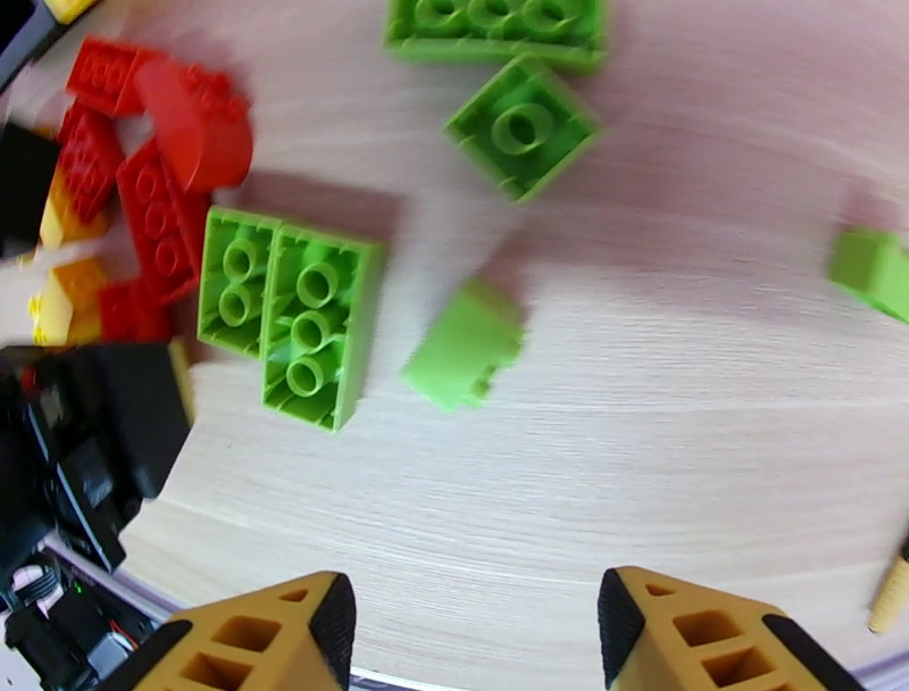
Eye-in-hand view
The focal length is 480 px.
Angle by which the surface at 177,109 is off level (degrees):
1°
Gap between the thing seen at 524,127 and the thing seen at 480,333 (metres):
0.027 metres
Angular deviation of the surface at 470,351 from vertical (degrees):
89°
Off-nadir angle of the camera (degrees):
20°
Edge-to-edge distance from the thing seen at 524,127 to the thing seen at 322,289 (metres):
0.038 metres
